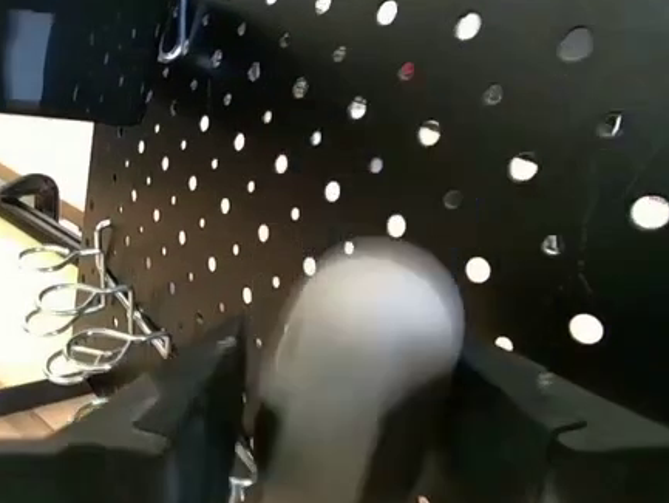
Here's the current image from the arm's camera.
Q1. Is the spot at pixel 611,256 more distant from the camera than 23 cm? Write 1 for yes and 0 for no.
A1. 0

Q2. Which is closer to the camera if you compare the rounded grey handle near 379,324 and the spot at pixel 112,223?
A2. The rounded grey handle near 379,324.

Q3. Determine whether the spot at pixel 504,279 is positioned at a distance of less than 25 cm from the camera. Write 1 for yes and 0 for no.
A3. 1

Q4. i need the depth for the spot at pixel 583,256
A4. 10.7 cm.

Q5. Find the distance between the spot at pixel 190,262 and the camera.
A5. 21.2 cm.

